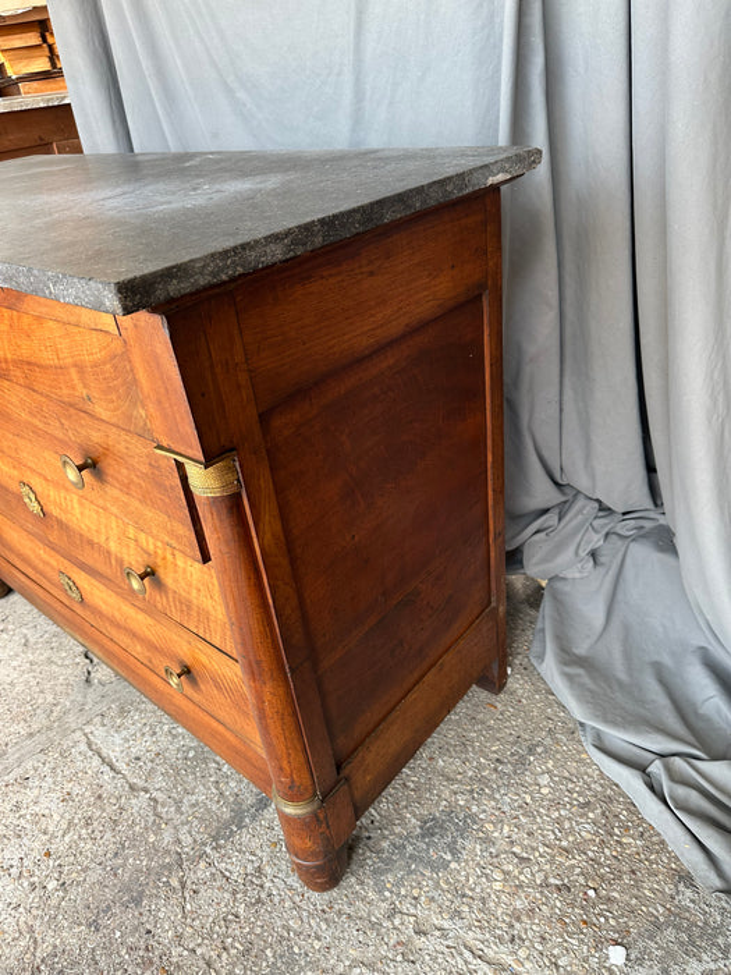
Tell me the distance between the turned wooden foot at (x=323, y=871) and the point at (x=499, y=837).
approx 25.9 centimetres
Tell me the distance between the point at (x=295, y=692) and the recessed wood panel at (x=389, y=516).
approx 25.4 centimetres
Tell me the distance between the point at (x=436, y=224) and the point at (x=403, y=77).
approx 53.6 centimetres
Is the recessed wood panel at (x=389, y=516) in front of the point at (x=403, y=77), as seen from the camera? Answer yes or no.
Yes
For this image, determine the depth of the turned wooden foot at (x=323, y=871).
I'd say 140.4 centimetres.
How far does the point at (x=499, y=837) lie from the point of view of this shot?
148.3 centimetres from the camera.
